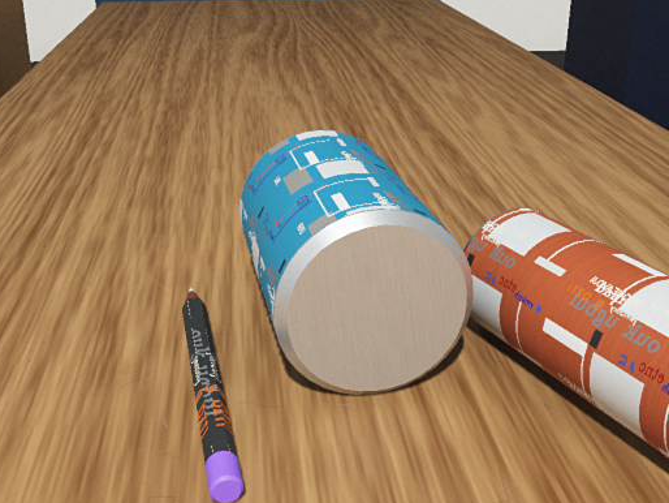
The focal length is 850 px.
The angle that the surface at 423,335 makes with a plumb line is 0°.
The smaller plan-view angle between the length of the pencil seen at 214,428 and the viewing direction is 14°.
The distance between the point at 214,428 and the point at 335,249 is 3 inches.
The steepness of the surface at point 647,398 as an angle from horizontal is 85°.
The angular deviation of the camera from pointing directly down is 66°.
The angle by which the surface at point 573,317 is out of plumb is 28°.
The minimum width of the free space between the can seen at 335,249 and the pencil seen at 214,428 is 1 inch.
